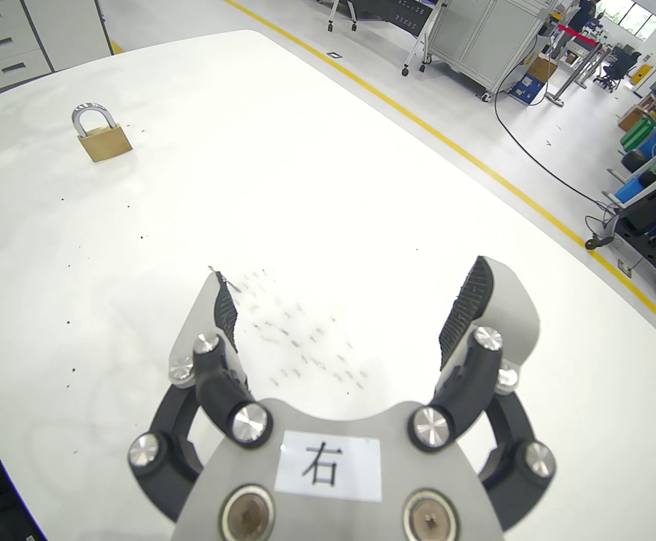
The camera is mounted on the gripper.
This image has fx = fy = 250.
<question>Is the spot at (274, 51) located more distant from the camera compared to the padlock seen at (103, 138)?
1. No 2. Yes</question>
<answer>2. Yes</answer>
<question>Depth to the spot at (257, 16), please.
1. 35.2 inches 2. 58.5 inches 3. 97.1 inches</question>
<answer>3. 97.1 inches</answer>
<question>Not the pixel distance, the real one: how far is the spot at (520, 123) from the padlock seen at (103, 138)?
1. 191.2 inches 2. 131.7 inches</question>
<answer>2. 131.7 inches</answer>
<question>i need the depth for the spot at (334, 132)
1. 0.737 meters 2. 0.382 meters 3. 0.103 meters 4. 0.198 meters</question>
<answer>2. 0.382 meters</answer>
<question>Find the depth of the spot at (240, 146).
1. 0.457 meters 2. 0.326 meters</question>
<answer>2. 0.326 meters</answer>
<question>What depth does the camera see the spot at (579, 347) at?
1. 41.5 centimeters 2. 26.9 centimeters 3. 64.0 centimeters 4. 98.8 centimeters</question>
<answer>2. 26.9 centimeters</answer>
